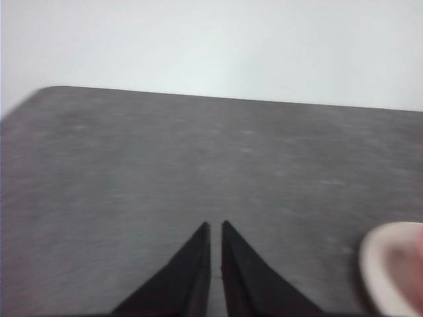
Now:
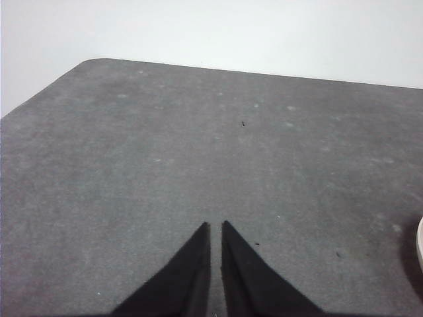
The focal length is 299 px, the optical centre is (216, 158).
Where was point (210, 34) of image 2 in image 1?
[168, 61]
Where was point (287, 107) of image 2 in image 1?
[244, 132]
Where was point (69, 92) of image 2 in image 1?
[22, 125]
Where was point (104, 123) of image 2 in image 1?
[60, 158]
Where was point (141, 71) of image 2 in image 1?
[98, 99]
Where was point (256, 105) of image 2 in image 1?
[215, 131]
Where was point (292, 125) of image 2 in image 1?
[249, 151]
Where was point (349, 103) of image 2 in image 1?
[302, 125]
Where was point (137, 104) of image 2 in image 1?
[96, 135]
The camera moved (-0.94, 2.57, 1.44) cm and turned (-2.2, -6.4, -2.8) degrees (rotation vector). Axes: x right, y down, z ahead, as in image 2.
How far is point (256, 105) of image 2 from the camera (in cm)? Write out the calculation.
In image 1: (215, 131)
Lens distortion: small
Corrected for the turn = (215, 131) rotated by (2.2, 6.4, 2.8) degrees = (250, 120)
Parallax in y = 120 - 105 = 15 px
Pixels from centre = 120 - 158 = -38 px
Depth = (focal length × move down - pixels from centre × move ahead) / parallax = (299 × 2.57 - (-38) × 1.44) / 15 = (768.43 - (-54.72)) / 15 = 823.15 / 15 = 54.9 cm
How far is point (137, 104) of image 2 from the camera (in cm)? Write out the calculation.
In image 1: (96, 135)
Lens distortion: small
Corrected for the turn = (96, 135) rotated by (2.2, 6.4, 2.8) degrees = (134, 120)
Parallax in y = 120 - 104 = 16 px
Pixels from centre = 120 - 158 = -38 px
Depth = (focal length × move down - pixels from centre × move ahead) / parallax = (299 × 2.57 - (-38) × 1.44) / 16 = (768.43 - (-54.72)) / 16 = 823.15 / 16 = 51.4 cm
